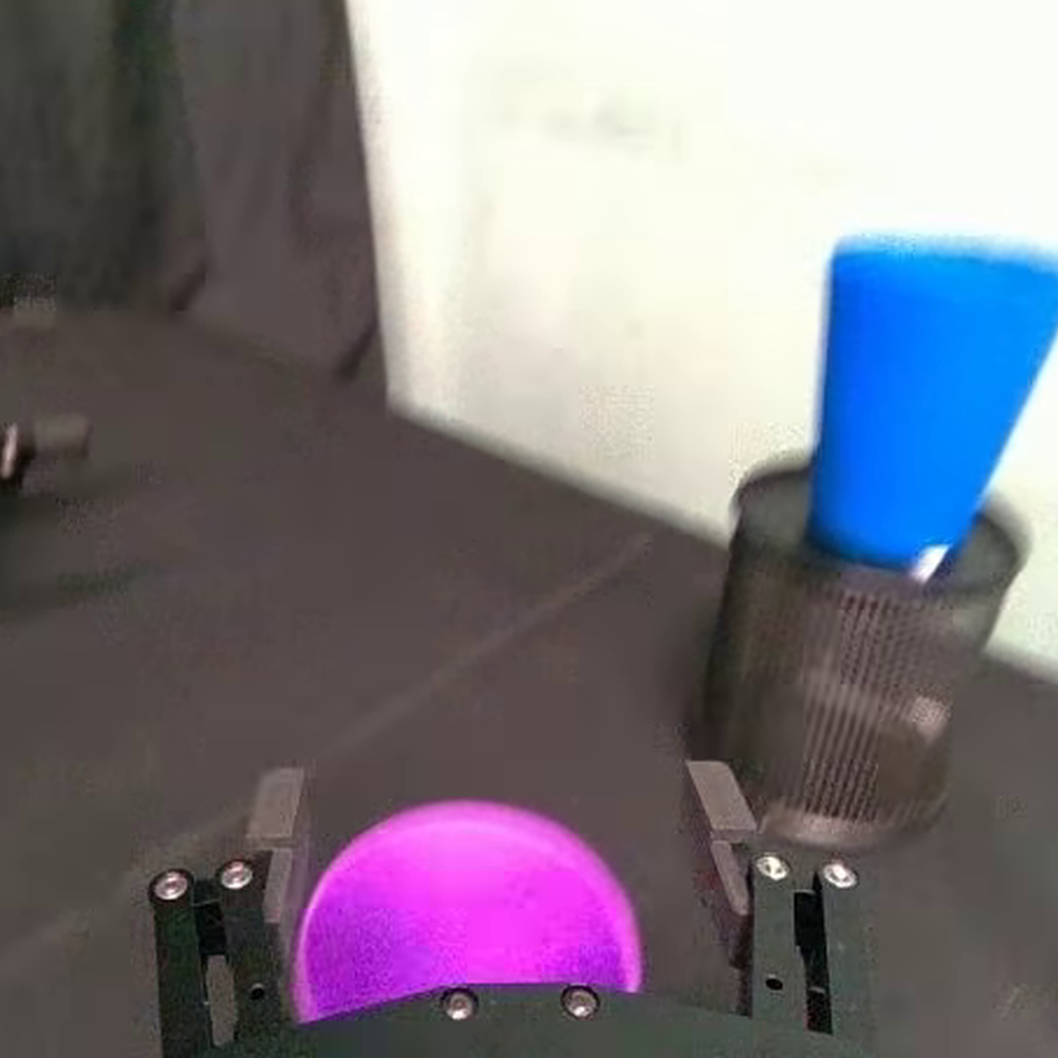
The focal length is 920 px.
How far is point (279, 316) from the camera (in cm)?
82.6
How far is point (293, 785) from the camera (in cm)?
15.5
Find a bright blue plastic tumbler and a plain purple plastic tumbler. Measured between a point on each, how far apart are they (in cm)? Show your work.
Bright blue plastic tumbler: at (940, 335), depth ≈ 23.1 cm
Plain purple plastic tumbler: at (463, 893), depth ≈ 20.2 cm
Difference in the image plane ≈ 17.7 cm
Depth difference = 23.1 − 20.2 = 2.9 cm
Distance = √(difference in the image plane² + depth difference²) = √(17.7² + 2.9²) = 17.9 cm
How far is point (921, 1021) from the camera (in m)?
0.240
